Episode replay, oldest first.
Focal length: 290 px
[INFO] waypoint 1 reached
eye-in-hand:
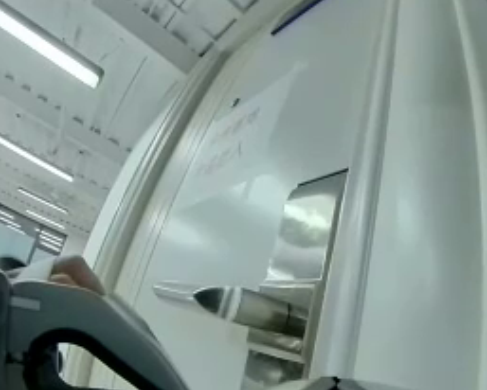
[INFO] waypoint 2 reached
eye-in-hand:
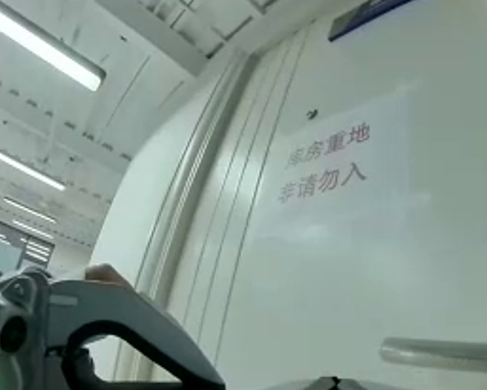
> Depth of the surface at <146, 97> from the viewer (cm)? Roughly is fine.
251 centimeters
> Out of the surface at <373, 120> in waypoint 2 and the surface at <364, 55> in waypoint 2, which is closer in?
The surface at <373, 120> in waypoint 2
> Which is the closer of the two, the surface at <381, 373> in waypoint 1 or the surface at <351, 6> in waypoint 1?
The surface at <381, 373> in waypoint 1
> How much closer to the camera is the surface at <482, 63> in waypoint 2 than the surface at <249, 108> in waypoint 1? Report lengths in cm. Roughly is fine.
26 centimeters
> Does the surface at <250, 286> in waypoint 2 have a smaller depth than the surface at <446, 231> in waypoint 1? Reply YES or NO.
NO
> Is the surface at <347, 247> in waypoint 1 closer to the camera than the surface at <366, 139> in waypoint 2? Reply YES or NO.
YES
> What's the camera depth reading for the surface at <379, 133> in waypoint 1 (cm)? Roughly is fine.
18 centimeters
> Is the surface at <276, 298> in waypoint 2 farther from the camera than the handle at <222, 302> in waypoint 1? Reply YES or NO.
YES
